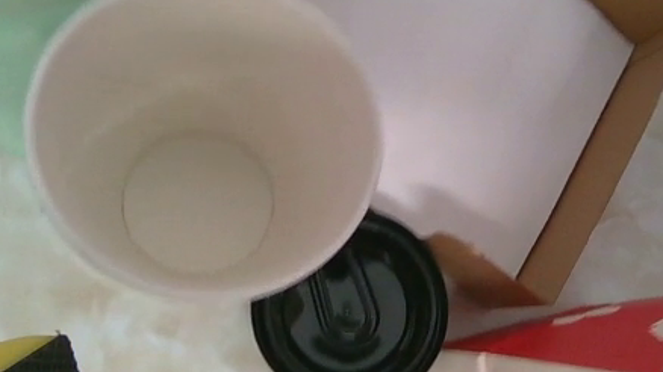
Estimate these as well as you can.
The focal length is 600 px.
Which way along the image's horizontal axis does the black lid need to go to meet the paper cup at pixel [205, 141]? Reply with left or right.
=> left
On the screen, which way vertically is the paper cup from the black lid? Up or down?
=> up
